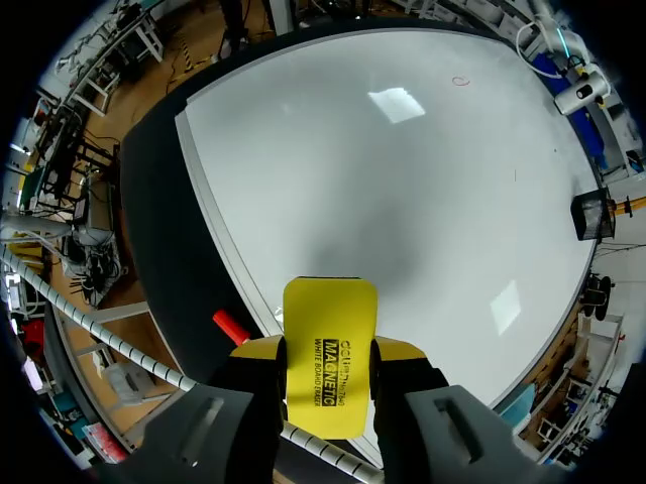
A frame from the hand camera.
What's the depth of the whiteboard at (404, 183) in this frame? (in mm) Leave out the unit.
183
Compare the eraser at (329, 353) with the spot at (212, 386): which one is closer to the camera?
spot at (212, 386)
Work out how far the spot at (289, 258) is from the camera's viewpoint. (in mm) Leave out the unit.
178
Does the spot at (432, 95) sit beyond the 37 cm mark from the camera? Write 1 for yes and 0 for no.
0
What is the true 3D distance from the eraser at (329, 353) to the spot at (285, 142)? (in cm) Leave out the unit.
18
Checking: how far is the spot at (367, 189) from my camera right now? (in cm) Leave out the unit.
18
